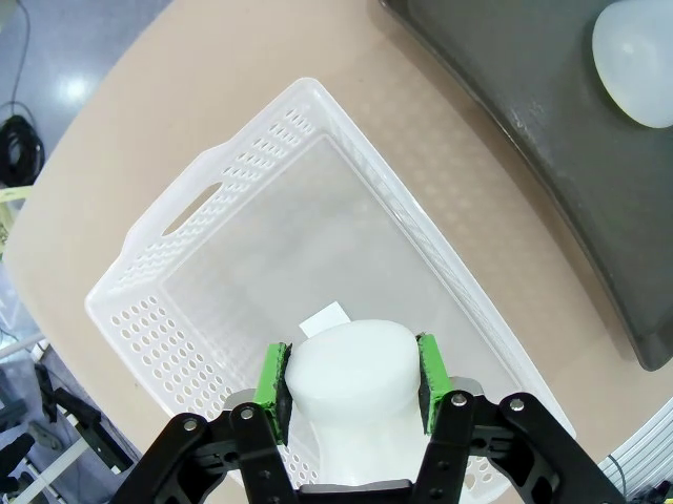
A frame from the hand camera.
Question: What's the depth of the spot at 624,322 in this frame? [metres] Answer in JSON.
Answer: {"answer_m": 0.229}

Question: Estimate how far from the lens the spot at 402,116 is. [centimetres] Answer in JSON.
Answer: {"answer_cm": 25.1}

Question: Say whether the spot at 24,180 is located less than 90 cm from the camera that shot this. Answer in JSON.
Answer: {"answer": false}

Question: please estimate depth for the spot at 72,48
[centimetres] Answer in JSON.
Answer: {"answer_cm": 113.9}

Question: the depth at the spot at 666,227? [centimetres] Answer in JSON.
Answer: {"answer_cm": 23.5}

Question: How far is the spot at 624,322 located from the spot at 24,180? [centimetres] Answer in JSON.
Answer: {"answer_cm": 189.3}

